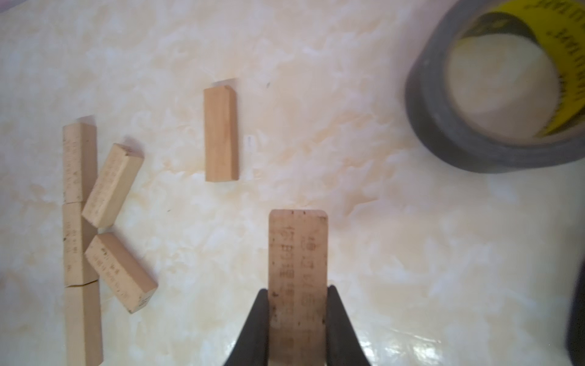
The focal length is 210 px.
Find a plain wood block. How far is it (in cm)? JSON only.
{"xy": [132, 286], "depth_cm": 18.5}
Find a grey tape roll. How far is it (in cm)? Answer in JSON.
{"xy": [460, 145], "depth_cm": 11.8}
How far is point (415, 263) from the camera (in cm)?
14.9
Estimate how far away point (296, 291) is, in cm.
8.0
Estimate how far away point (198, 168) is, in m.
0.192
